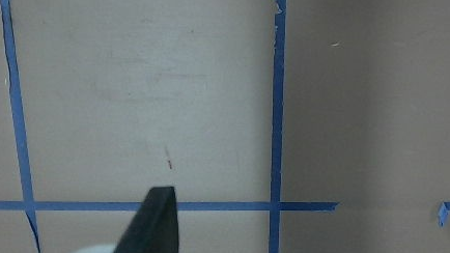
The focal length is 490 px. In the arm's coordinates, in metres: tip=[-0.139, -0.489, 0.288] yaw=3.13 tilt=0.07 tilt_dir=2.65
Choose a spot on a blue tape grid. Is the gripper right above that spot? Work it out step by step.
Blue tape grid: at (280, 40)
Where the gripper would land: (287, 48)
Error right in the picture ≈ -0.006 m
Error up in the picture ≈ 0.007 m
Picture right, in the arm's axes = (cos(yaw), sin(yaw)) = (cos(3.13), sin(3.13)) = (-1.000, 0.012)
Picture up, in the arm's axes = (-sin(yaw), cos(yaw)) = (-0.012, -1.000)
Move = error right · picture right + error up · picture up = -0.006 · (-1.000, 0.012) + 0.007 · (-0.012, -1.000) = (0.006, -0.007) m
Target = tip + move = (-0.139, -0.489) + (0.006, -0.007) = (-0.133, -0.496) m
Distance to move = √(0.006² + (-0.007)²) = 0.009 m
Lined up (within 0.02 m)? 0.009 < 0.02, so yes
